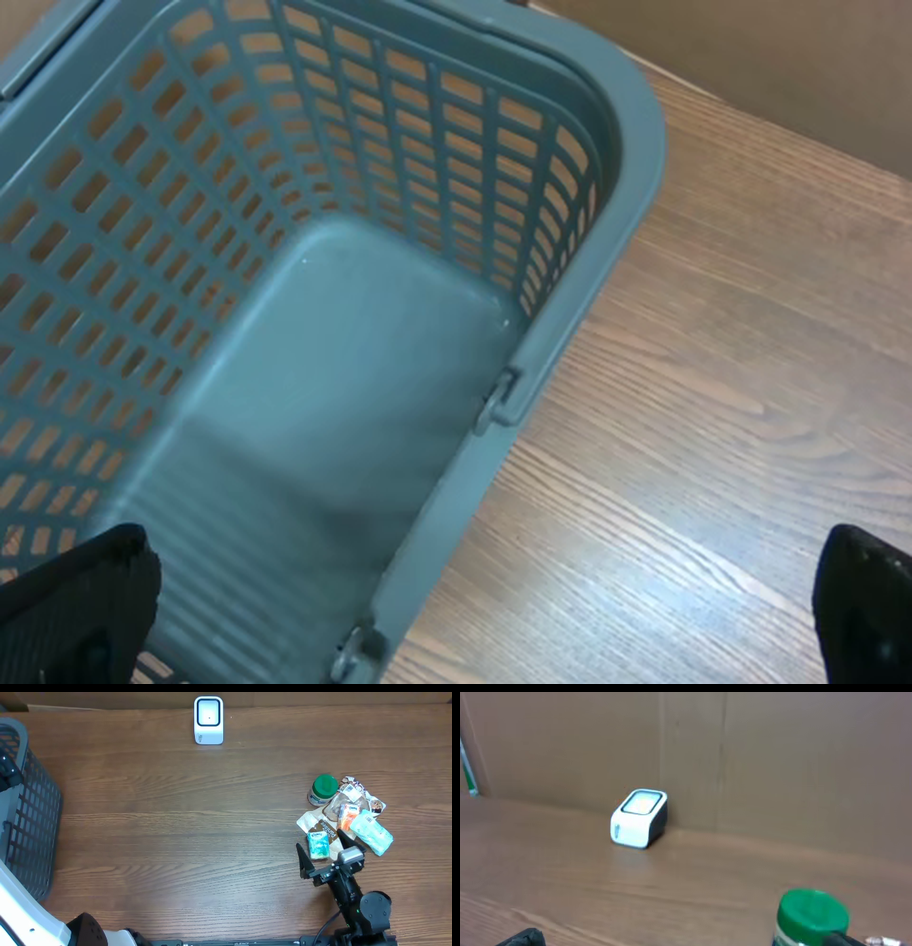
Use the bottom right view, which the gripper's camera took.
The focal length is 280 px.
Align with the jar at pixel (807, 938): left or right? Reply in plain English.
Aligning the TCP with the jar at pixel (807, 938) requires a shift to the right.
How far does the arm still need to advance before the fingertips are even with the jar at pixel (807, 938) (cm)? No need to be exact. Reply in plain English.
In the gripper's forward direction, the gap from the tips to the jar at pixel (807, 938) measures 12 centimeters.
